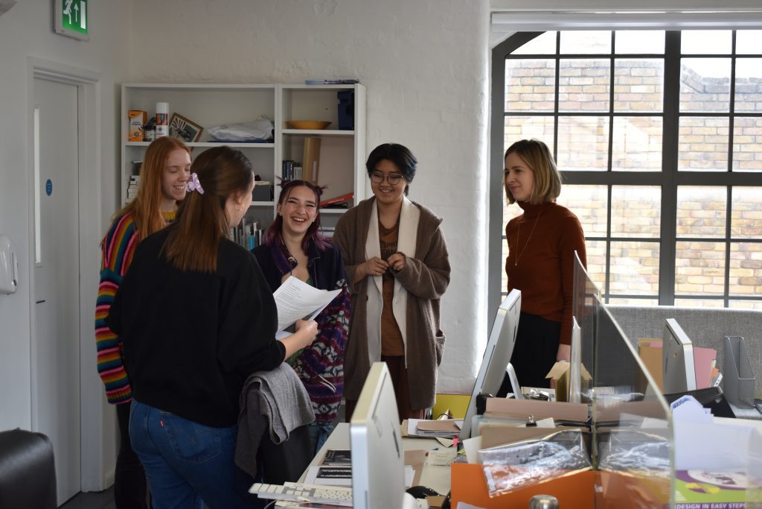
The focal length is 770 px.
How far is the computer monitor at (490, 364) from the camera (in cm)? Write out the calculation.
Edges: (515, 289), (470, 436)
Real span ≈ 40.5 cm
Span in the image = √((515 - 470)² + (436 - 289)²) = 154 px
Distance from the camera = focal length × real span / span in the image = 770 × 40.5 / 154 = 202.5 cm
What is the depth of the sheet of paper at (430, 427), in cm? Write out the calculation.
Edges: (406, 428), (460, 429)
Real span ≈ 17.0 cm
Span in the image = √((460 - 406)² + (429 - 428)²) = 54 px
Distance from the camera = focal length × real span / span in the image = 770 × 17.0 / 54 = 242.4 cm
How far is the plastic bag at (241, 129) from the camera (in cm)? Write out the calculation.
Edges: (207, 130), (273, 129)
Real span ≈ 37.1 cm
Span in the image = √((273 - 207)² + (130 - 129)²) = 66 px
Distance from the camera = focal length × real span / span in the image = 770 × 37.1 / 66 = 432.8 cm
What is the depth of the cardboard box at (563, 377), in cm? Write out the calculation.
Edges: (546, 378), (592, 378)
Real span ≈ 15.2 cm
Span in the image = 592 - 546 = 46 px
Distance from the camera = focal length × real span / span in the image = 770 × 15.2 / 46 = 254.4 cm
